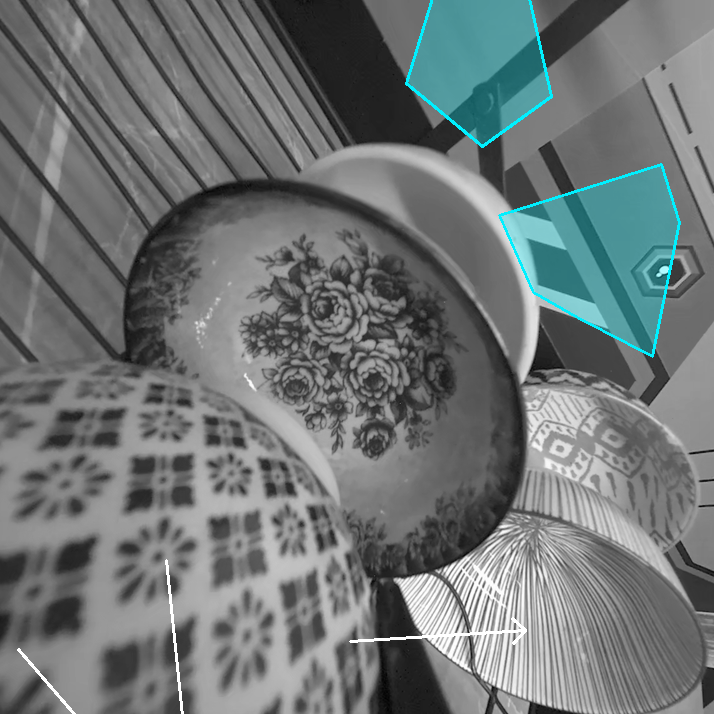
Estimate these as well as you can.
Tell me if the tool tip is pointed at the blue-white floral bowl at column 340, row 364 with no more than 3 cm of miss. Yes
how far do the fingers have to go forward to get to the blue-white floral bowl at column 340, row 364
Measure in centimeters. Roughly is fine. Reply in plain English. The forward distance from the fingertips along the gripper's axis to the blue-white floral bowl at column 340, row 364 is 8 cm.
